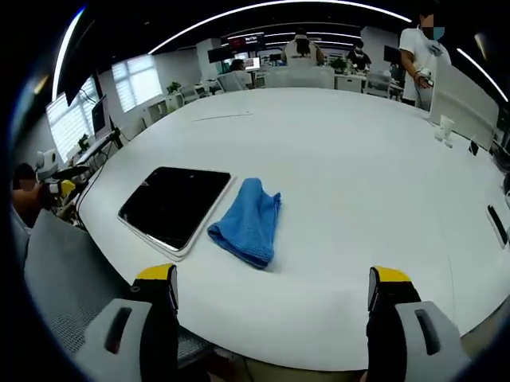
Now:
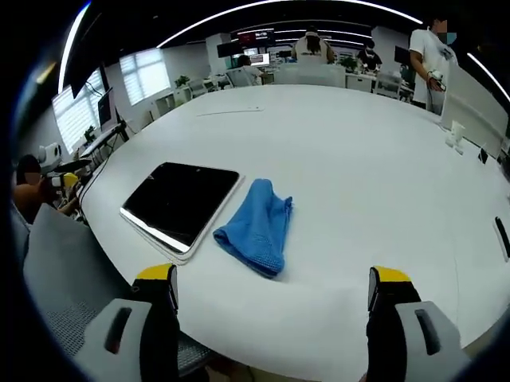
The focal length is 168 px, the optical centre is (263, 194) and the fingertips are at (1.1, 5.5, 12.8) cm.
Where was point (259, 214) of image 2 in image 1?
[250, 210]
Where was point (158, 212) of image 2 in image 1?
[154, 214]
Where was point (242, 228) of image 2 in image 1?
[234, 223]
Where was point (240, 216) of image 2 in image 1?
[232, 212]
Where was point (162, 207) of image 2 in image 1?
[157, 211]
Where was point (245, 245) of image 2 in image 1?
[236, 237]
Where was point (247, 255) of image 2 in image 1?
[238, 246]
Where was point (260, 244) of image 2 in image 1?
[251, 236]
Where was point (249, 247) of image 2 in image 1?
[241, 239]
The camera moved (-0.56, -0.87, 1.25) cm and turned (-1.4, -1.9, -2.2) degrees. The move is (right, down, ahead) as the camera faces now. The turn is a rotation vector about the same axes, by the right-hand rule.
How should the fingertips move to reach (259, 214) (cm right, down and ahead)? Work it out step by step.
In image 1: (250, 210)
Lens distortion: small
With the camera's turn undone = (250, 210) rotated by (1.4, 1.9, 2.2) degrees = (255, 205)
Parallax in y = 205 - 214 = -9 px, too small to triangulate
Depth ≈ 18.2 cm
Right of the camera = (x - centre x) * depth / focal length = (259 - 263) * 18.2 / 168 = -0.4 cm
Down from the camera = (y - centre y) * depth / focal length = (214 - 194) * 18.2 / 168 = 2.2 cm
Offset = (right, down, depth) - fingertips = (-0.4, 2.2, 18.2) - (1.1, 5.5, 12.8) = (-1.5, -3.3, 5.4) cm
Between the fingers? no
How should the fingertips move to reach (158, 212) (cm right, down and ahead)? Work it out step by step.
In image 1: (154, 214)
Lens distortion: too large to triangulate
Depth ≈ 22.0 cm
Right of the camera ≈ -15.9 cm
Down from the camera ≈ 2.8 cm
Offset = (right, down, depth) - fingertips = (-15.9, 2.8, 22.0) - (1.1, 5.5, 12.8) = (-17.0, -2.7, 9.2) cm
Between the fingers? no
